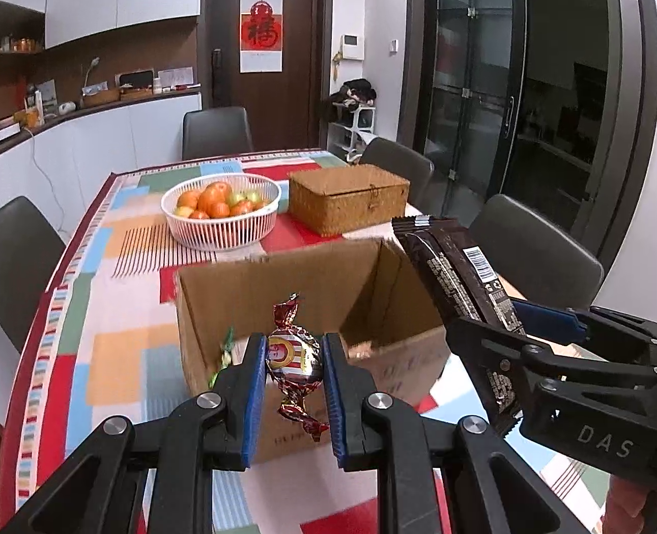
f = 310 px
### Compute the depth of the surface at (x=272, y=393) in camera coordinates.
Depth: 19.1 cm.

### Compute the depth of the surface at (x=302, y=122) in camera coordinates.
Depth: 242.2 cm.

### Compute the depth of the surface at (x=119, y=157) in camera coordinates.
Depth: 154.0 cm.

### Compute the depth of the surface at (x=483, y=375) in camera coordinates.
Depth: 12.8 cm.

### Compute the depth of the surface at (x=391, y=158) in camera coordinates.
Depth: 96.8 cm.

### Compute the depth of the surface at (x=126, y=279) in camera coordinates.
Depth: 47.1 cm.

